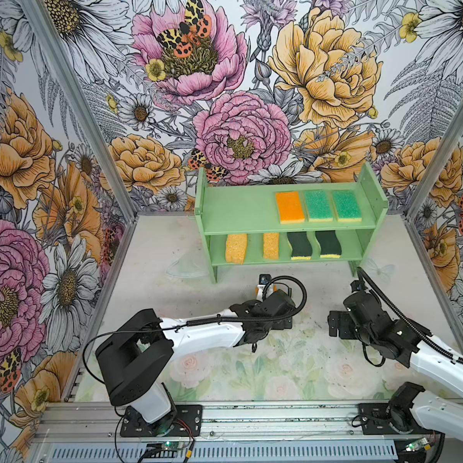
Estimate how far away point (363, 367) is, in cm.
84.3
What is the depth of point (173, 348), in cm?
46.8
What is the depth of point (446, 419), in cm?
56.8
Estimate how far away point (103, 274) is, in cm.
107.1
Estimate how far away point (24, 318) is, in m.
0.705
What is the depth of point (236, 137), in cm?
102.8
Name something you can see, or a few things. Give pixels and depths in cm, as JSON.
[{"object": "aluminium front rail", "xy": [241, 420], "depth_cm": 76.5}]
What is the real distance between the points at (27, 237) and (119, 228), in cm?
49.8
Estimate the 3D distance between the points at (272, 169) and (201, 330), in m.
0.756
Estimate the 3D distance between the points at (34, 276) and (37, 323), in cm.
12.2
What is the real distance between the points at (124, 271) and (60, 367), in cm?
34.6
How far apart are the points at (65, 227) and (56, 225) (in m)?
0.035
